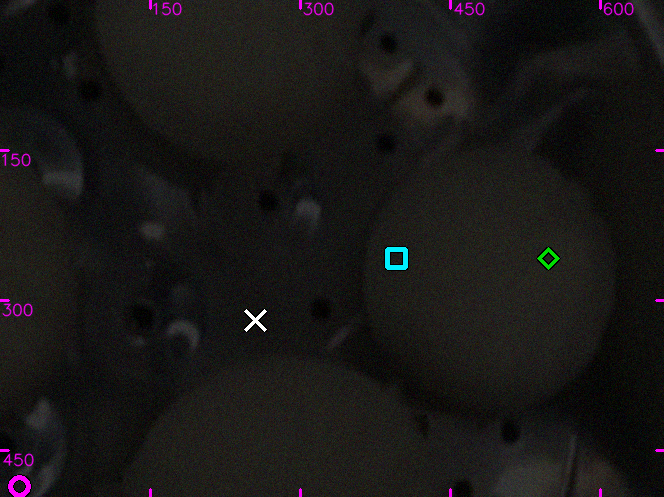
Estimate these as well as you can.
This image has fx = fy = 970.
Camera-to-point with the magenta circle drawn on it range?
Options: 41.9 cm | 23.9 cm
23.9 cm
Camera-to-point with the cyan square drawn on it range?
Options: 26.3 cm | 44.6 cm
26.3 cm
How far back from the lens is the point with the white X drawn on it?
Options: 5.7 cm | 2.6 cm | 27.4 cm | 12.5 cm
27.4 cm
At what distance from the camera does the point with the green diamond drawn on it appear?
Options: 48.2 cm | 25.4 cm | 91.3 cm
25.4 cm
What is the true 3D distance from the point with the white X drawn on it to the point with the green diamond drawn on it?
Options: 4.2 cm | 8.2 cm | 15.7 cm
8.2 cm
